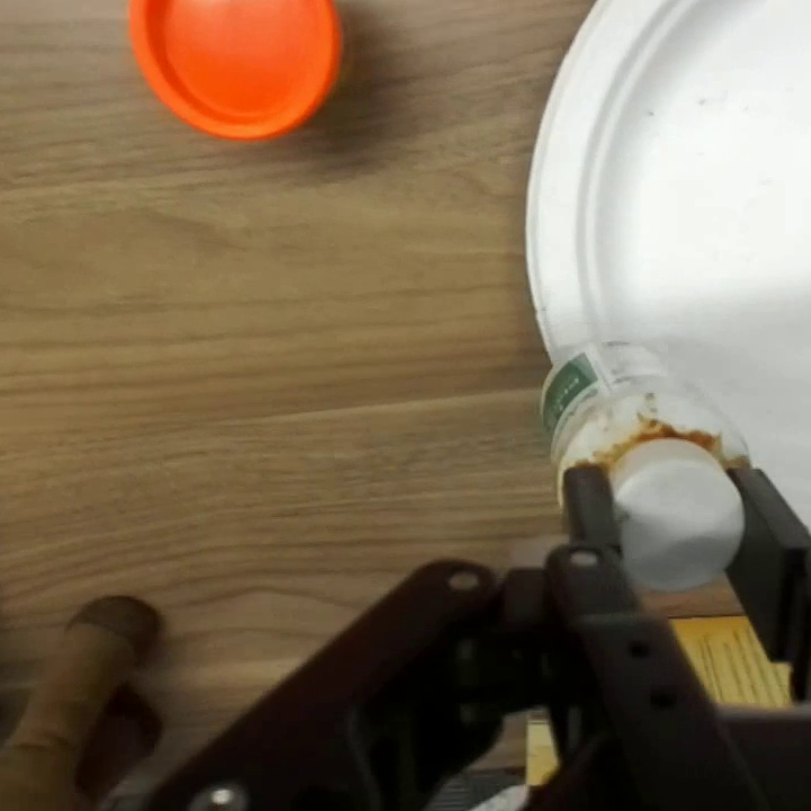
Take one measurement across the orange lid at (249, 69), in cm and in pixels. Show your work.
Physical size ≈ 4.9 cm
Endpoints: (142, 69), (337, 69)
Apparent size = 337 − 142 = 195 px
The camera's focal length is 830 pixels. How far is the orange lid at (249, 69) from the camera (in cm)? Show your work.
Depth = focal length × physical size / apparent size = 830 × 4.9 / 195 = 20.9 cm
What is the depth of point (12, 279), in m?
0.28
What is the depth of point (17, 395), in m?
0.30
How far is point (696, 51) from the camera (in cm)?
24.2
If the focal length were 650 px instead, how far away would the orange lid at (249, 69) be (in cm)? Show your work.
Depth = focal length × physical size / apparent size = 650 × 4.9 / 195 = 16.3 cm
